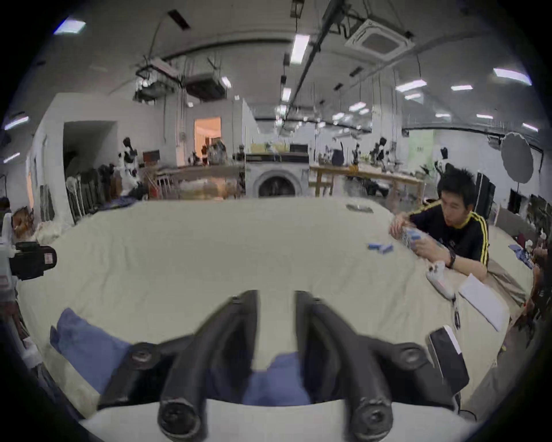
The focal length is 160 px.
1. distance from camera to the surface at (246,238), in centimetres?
54.3
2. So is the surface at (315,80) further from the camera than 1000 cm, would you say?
No.
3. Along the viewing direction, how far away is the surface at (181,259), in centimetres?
41.8
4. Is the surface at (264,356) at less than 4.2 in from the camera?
No.
